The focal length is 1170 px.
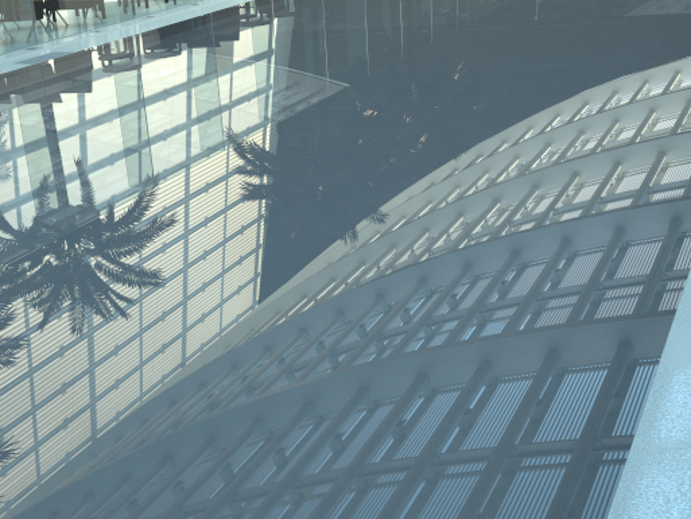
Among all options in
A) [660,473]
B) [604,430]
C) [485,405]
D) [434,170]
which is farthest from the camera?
[434,170]

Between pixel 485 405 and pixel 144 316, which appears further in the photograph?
pixel 144 316

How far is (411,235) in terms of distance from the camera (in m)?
6.54

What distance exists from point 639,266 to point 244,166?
141 inches

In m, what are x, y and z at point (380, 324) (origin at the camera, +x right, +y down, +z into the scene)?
(0.15, 0.29, 5.22)

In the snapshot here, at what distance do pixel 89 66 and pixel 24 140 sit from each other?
4664 mm

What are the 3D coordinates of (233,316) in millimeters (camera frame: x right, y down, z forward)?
(-518, 261, 5453)

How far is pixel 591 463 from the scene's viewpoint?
3827 mm

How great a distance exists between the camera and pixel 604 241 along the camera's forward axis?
6.17 meters

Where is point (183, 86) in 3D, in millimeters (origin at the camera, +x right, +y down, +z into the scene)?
(-1677, -1750, 12454)

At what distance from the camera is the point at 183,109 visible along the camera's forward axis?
11.1m

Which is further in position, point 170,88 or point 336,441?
point 170,88

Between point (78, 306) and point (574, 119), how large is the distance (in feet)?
15.7

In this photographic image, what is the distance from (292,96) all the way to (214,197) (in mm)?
3780

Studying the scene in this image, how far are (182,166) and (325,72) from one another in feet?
13.8

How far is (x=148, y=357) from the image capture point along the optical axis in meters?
5.00

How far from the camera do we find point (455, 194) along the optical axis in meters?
7.32

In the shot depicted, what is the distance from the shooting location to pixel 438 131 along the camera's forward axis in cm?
922

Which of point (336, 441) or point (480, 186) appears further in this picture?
point (480, 186)

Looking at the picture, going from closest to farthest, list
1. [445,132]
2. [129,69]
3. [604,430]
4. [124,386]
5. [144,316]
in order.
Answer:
[604,430] → [124,386] → [144,316] → [445,132] → [129,69]

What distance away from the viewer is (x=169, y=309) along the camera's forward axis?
5.61 m

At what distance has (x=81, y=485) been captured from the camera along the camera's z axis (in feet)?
12.7

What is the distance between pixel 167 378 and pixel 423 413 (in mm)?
1124
